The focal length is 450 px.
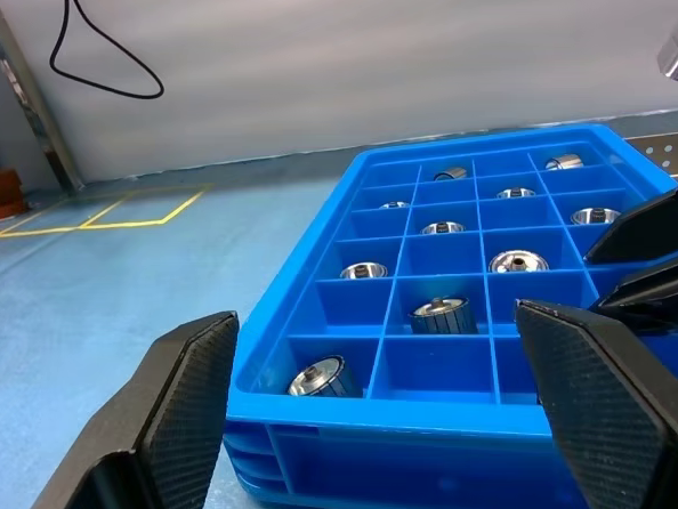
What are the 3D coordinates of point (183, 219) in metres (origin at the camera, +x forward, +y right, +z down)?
(0.553, -0.192, -0.043)

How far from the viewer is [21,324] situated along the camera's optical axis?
0.382m

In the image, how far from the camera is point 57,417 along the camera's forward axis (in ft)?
0.870

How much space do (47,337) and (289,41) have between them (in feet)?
1.709

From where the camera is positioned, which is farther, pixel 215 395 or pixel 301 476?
pixel 301 476

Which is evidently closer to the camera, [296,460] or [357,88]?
[296,460]

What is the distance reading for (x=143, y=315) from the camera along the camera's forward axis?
35.6 centimetres

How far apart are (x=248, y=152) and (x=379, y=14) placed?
29.7cm

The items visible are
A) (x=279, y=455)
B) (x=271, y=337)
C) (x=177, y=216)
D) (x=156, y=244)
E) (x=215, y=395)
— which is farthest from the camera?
(x=177, y=216)

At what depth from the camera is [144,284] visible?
0.408 meters

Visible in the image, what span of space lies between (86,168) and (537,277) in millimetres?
854

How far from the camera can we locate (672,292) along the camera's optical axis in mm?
161

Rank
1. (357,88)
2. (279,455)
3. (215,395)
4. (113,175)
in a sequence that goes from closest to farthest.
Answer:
(215,395) < (279,455) < (357,88) < (113,175)

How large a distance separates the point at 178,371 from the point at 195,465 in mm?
16

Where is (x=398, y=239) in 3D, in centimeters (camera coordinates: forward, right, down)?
(30.5, 4.0, -1.0)

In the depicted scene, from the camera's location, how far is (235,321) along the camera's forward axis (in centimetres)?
10.3

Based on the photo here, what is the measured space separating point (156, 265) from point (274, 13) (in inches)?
16.92

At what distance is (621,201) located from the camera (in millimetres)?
311

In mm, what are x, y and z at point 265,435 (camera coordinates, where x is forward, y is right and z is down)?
(165, -27, 67)

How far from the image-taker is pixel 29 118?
77.8cm

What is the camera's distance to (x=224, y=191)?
24.91 inches

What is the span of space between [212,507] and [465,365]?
129 millimetres

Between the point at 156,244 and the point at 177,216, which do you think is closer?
the point at 156,244
